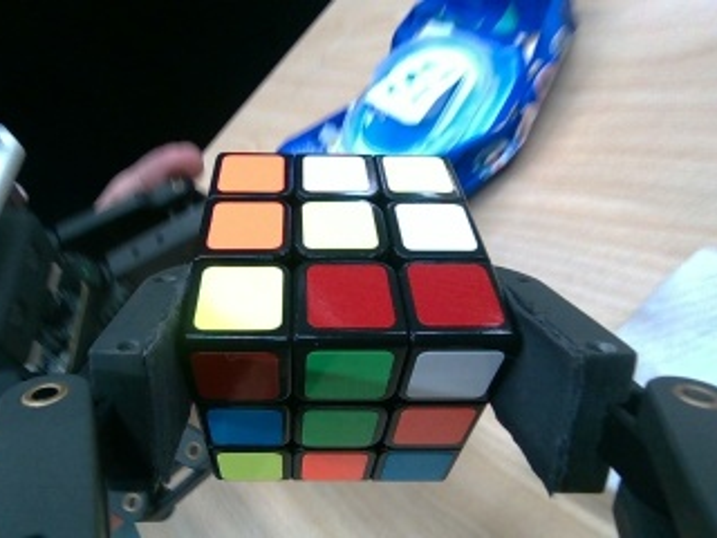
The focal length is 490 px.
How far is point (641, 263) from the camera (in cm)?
18.4
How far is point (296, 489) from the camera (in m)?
0.217
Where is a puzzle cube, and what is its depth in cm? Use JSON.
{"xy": [343, 308], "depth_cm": 8.5}
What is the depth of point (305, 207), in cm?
10.5
